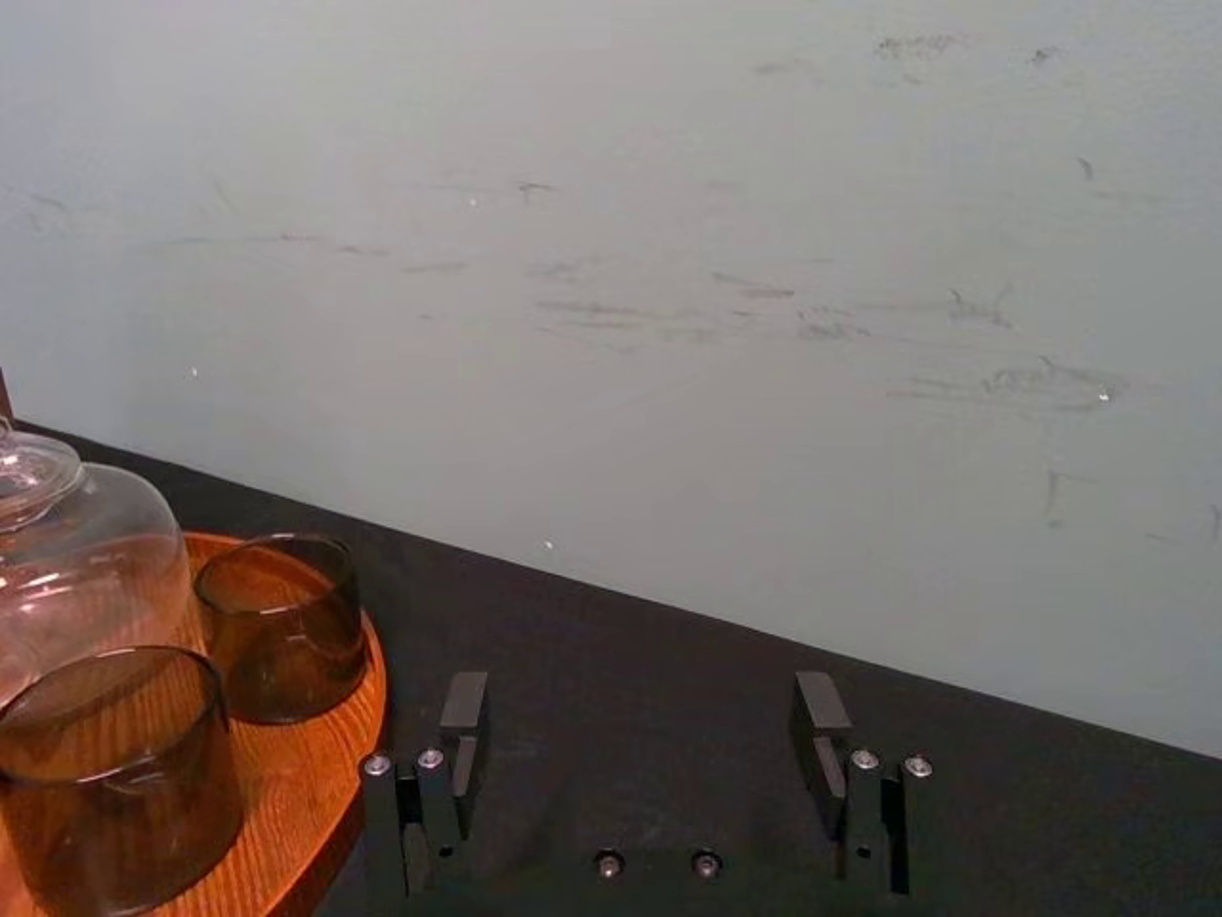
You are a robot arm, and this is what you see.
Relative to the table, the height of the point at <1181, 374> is 16.5 centimeters.
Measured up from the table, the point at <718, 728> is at 0.0 centimeters.
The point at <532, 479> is 5.4 centimeters above the table.
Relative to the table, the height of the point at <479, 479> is 4.6 centimeters.
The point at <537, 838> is 0.0 centimeters above the table.
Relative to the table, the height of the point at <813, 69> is 27.5 centimeters.
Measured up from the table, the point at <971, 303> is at 18.4 centimeters.
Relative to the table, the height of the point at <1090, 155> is 24.6 centimeters.
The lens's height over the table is 23.6 centimeters.
